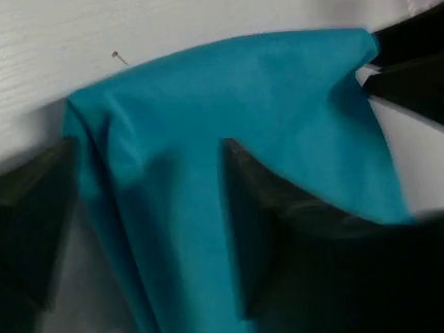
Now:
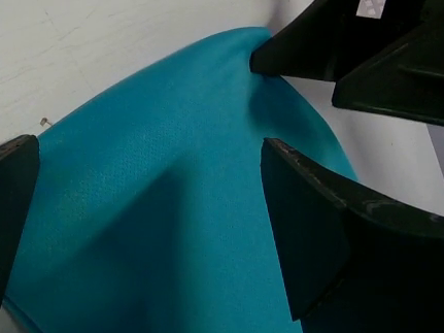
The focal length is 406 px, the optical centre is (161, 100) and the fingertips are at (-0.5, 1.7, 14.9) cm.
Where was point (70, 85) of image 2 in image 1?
[138, 28]
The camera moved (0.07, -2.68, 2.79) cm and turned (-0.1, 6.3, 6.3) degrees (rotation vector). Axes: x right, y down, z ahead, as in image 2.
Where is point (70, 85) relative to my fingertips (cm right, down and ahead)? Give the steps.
Match in image 1: (138, 28)
Lens distortion: small
With the camera's turn undone = (138, 28) rotated by (0.1, -6.3, -6.3) degrees = (85, 32)
Disparity in y = 32 - 85 = -53 px
Pixels from centre = 32 - 100 = -68 px
Depth = (focal length * move down - pixels from centre * move ahead) / disparity = (406 * (-2.68) - (-68) * 2.79) / (-53) = (-1088.08 - (-189.72)) / (-53) = -898.36 / (-53) = 17.0 cm
Right of the camera = (x - centre x) * depth / focal length = (70 - 161) * 17.0 / 406 = -3.8 cm
Down from the camera = (y - centre y) * depth / focal length = (85 - 100) * 17.0 / 406 = -0.6 cm
From the fingertips = (right, down, depth) - fingertips = (-3.8, -0.6, 17.0) - (-0.5, 1.7, 14.9) = (-3.3, -2.3, 2.1) cm
Is that point where the fingertips would close? no
